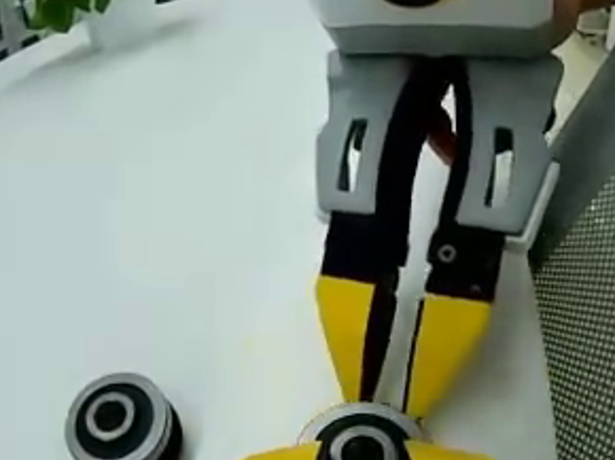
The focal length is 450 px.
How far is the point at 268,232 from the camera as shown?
241 millimetres

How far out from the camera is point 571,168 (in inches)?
8.86

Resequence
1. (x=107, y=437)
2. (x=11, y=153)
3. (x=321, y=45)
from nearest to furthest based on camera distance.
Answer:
(x=107, y=437) < (x=11, y=153) < (x=321, y=45)

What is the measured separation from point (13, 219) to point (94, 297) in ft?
0.450

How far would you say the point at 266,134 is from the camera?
0.340 metres

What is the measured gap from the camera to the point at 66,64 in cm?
69.5

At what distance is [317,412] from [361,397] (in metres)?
0.022

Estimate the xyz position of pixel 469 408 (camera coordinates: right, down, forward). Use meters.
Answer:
(0.057, 0.065, 0.147)

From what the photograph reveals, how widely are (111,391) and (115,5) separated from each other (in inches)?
29.32

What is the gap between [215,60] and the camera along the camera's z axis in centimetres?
54.4

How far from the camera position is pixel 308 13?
771mm

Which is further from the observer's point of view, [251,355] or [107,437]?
[251,355]

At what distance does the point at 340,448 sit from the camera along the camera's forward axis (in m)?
0.121

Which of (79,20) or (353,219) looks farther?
(79,20)

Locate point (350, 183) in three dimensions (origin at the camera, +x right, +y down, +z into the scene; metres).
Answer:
(0.015, -0.016, 0.156)

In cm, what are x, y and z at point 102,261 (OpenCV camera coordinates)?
(-11.6, 1.7, 23.3)

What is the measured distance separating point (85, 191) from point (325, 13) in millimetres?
240

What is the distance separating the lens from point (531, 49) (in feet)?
0.398

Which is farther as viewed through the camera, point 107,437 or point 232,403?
point 232,403

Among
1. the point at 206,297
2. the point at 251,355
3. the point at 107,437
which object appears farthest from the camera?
the point at 206,297

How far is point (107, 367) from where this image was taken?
0.574 feet

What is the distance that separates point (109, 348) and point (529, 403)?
0.177m

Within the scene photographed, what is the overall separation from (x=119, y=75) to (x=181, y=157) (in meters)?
0.325
